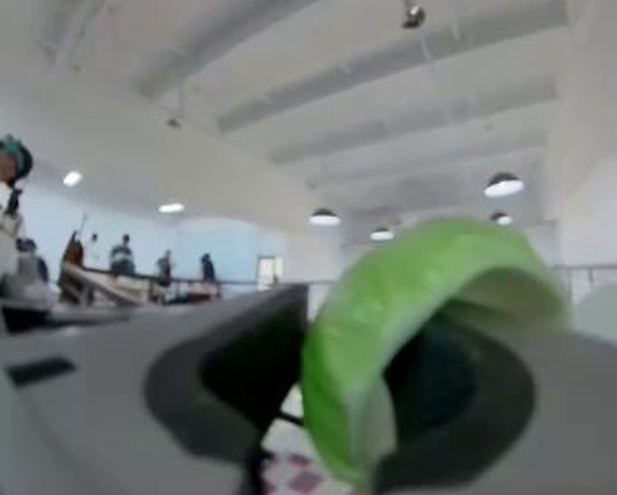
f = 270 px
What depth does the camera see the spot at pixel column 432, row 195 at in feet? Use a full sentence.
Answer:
The spot at pixel column 432, row 195 appears at a camera distance of 21.9 ft.
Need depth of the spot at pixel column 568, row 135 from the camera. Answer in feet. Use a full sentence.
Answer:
From the lens, the spot at pixel column 568, row 135 is about 9.7 ft away.
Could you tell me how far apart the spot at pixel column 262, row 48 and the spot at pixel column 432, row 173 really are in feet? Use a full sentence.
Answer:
The Euclidean distance from the spot at pixel column 262, row 48 to the spot at pixel column 432, row 173 measures 15.4 ft.
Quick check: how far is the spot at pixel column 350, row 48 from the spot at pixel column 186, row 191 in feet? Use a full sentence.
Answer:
The spot at pixel column 186, row 191 lies at a distance from the spot at pixel column 350, row 48 of about 13.2 ft.
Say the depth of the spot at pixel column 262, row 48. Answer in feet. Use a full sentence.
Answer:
Seen from the camera, the spot at pixel column 262, row 48 lies at a depth of 8.8 ft.
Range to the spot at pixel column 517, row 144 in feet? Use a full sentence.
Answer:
The camera sees the spot at pixel column 517, row 144 at a depth of 13.9 ft.
